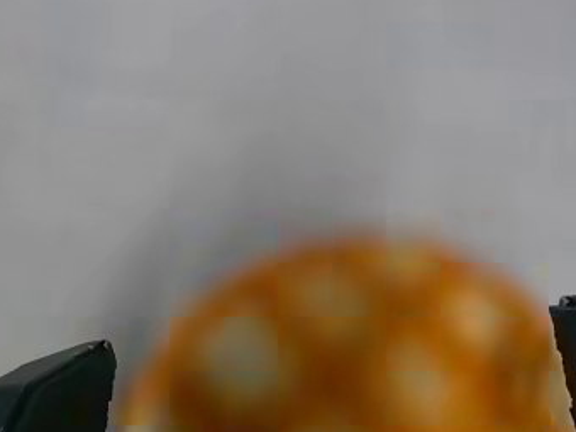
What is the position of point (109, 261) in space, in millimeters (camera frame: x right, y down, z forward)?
(-40, 10, 151)

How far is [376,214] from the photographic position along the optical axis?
16.5cm

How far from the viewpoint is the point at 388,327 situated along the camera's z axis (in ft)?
0.366

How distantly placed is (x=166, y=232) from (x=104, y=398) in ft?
0.217

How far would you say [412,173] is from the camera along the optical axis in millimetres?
176

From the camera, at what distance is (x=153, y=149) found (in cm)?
17.3

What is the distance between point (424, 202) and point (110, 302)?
0.262 feet

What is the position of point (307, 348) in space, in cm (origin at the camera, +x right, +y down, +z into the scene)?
(0.3, 2.1, 10.6)

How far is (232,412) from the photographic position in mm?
101

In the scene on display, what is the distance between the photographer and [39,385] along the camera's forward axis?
7.6cm

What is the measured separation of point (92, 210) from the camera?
0.159 meters

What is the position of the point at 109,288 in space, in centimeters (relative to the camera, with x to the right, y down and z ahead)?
(-3.9, 1.6, 14.6)

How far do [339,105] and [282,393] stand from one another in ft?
0.352

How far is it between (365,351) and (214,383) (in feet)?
0.083

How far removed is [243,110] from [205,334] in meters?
0.091

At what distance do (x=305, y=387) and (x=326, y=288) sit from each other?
1.7 centimetres

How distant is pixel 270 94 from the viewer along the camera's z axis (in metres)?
0.190

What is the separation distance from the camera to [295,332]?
0.106 meters
